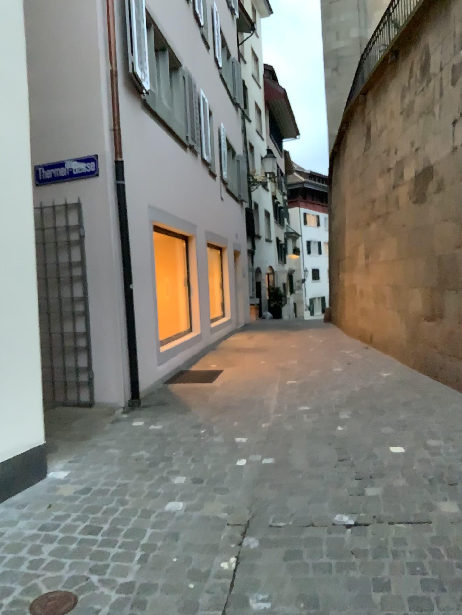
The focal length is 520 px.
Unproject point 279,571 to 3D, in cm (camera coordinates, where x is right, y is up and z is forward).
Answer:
(22, -120, 227)

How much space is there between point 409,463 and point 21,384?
250 cm

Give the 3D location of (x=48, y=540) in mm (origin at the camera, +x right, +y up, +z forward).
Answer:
(-903, -1192, 2561)

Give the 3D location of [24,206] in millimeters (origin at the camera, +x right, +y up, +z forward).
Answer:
(-1277, 585, 3199)

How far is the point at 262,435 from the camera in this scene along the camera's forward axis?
4156mm

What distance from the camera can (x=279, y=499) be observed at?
117 inches

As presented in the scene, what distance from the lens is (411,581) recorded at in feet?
7.02

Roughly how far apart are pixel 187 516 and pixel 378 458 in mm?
1380

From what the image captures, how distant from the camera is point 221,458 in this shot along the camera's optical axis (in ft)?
12.0

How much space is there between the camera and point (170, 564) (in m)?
2.37

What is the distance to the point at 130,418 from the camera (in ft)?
15.6

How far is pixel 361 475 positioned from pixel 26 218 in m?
2.62

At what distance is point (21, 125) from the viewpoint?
10.6 ft

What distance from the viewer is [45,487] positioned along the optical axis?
3158 mm

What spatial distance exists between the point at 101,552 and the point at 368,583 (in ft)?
4.04

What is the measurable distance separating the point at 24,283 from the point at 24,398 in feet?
2.35

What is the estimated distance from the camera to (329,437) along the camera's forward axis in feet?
13.0
